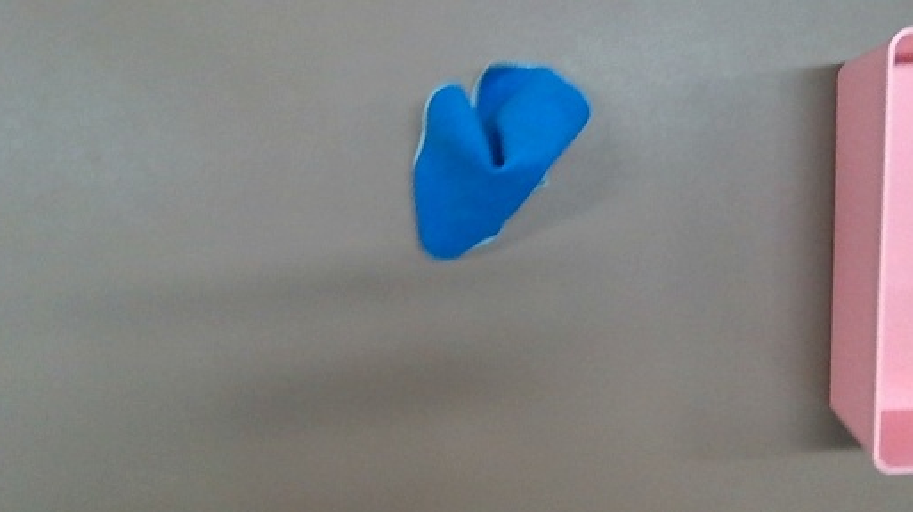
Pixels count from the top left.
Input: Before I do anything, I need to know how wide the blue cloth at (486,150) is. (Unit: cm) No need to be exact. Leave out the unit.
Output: 11
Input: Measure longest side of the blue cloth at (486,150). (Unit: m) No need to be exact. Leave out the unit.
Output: 0.17
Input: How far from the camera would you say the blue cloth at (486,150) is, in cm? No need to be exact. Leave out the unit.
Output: 50
